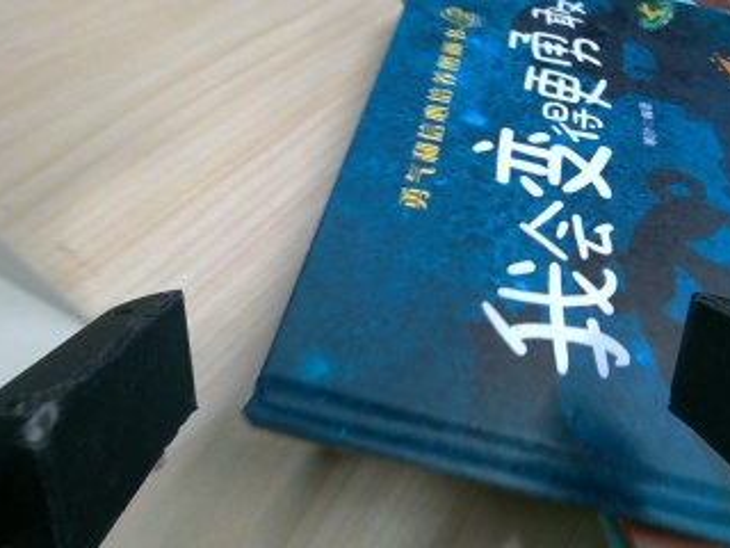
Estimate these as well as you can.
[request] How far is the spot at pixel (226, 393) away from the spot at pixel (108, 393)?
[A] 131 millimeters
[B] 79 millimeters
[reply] B
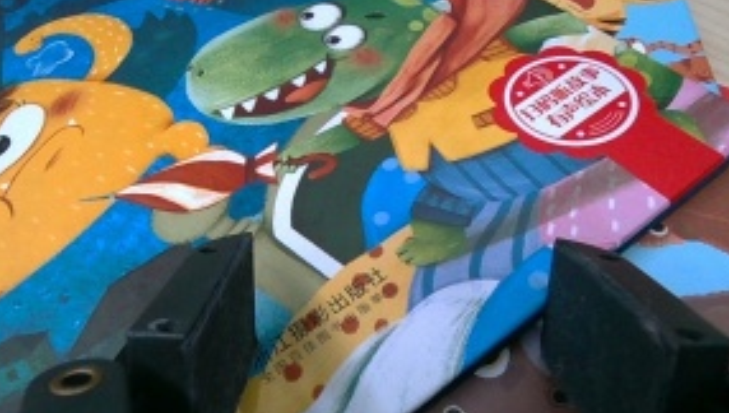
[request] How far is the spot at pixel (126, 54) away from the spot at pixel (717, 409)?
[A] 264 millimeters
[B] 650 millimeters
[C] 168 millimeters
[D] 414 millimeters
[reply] C
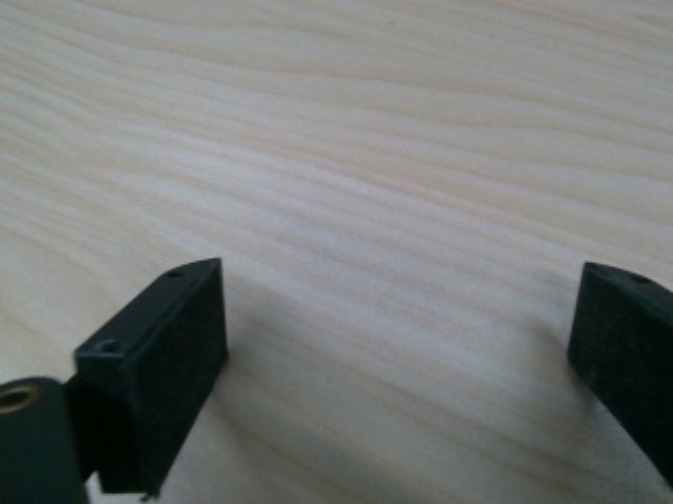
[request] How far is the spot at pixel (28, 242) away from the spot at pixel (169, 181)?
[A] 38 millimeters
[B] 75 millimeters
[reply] A
